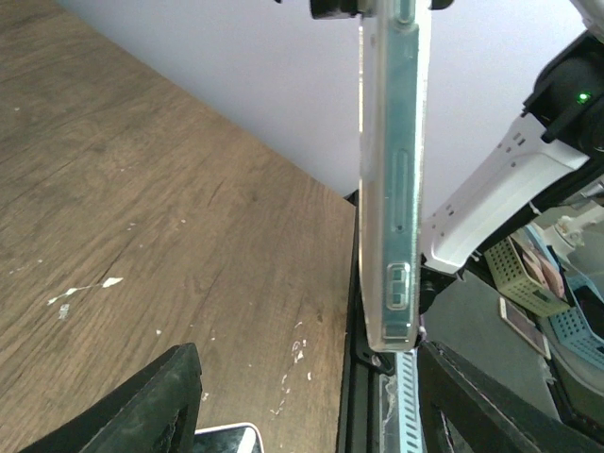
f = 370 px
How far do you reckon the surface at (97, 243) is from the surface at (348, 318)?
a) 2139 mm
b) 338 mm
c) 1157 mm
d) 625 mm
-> b
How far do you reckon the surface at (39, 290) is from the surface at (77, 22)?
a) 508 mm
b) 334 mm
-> a
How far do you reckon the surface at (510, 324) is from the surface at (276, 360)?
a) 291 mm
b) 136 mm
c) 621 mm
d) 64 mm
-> c
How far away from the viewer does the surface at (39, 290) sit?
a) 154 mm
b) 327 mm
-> b
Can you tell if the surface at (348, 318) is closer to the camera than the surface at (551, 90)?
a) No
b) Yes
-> a
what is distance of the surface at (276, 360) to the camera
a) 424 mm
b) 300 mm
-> a
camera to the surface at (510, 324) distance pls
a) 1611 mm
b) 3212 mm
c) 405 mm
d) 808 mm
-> d
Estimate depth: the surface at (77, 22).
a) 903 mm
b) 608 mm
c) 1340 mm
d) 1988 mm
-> b
